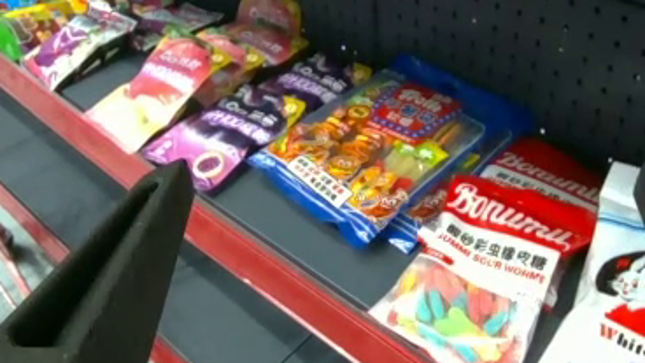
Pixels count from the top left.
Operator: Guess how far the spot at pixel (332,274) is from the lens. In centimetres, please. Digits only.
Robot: 49.4
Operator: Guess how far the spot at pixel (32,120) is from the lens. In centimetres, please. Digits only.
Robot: 138.3
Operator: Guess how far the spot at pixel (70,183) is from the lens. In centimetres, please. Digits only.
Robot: 122.0
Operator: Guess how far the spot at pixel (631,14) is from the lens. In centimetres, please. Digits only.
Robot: 47.4
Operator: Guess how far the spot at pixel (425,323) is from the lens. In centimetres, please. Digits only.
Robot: 43.4
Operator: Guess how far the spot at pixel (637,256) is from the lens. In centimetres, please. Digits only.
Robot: 41.6
